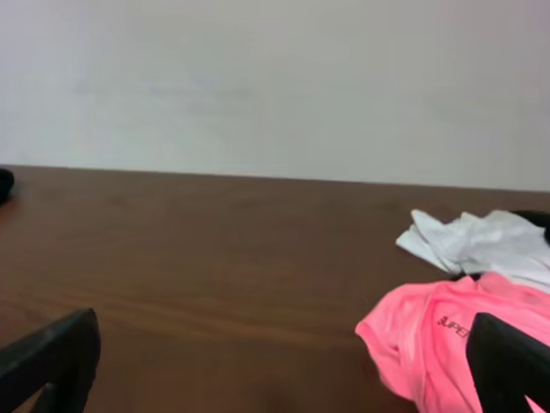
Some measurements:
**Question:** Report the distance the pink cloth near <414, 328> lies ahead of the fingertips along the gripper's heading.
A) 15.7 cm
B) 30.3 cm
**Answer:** A

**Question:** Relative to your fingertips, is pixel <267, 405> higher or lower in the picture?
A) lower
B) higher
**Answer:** A

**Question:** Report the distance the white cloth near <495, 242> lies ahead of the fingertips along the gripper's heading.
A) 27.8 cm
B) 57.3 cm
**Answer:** A

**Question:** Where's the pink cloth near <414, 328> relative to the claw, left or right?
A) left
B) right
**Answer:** B

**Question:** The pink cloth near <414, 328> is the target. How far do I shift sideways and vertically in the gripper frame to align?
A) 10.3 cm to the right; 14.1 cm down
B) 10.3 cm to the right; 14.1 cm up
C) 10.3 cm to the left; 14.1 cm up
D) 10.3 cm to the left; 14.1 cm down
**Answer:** A

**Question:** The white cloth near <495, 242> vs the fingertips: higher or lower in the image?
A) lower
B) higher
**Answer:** B

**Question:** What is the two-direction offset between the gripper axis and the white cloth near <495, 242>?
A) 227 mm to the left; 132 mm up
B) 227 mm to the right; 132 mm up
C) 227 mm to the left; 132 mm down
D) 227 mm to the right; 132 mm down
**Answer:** D

